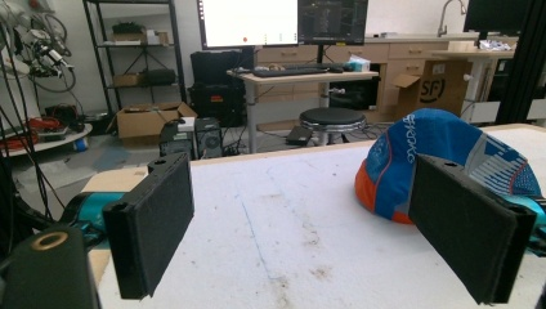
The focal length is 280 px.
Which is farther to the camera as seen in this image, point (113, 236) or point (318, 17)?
point (318, 17)

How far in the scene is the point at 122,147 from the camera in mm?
2399

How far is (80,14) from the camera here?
2.60 meters

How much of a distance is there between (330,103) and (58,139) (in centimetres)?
238.2

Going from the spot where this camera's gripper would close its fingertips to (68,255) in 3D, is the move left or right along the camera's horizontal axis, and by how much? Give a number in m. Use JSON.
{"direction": "left", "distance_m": 0.049}

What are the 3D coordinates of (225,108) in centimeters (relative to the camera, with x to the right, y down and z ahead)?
(-47.4, -45.8, 281.1)

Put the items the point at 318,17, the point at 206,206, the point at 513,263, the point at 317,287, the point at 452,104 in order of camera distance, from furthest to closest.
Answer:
the point at 452,104
the point at 318,17
the point at 206,206
the point at 317,287
the point at 513,263

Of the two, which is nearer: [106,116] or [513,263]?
[513,263]

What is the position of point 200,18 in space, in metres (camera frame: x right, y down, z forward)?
(-0.408, -0.758, 1.554)

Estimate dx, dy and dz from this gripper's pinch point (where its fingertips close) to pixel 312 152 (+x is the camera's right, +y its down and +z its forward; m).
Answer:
(0.059, -0.011, 0.382)

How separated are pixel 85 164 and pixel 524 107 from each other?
8.682ft

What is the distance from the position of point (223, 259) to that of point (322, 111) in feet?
4.07

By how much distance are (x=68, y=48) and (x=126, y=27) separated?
637 mm

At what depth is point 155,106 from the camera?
103.32 inches

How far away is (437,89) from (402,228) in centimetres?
253.3

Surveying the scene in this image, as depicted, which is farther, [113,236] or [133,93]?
[133,93]

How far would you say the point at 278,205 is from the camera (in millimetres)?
338

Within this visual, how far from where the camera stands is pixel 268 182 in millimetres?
393

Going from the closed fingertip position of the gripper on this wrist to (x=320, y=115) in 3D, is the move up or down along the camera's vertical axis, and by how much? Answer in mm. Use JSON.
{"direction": "up", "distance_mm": 196}

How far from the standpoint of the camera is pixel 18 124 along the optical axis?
2.12 metres

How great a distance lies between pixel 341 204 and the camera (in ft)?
1.11

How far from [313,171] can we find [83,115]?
3.08 meters

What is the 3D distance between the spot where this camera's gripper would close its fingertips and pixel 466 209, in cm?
5.8

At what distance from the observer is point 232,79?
2808mm

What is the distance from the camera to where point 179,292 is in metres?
0.22

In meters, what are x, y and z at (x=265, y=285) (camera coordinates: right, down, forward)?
(-0.006, 0.106, 0.226)

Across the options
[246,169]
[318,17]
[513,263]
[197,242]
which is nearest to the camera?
[513,263]
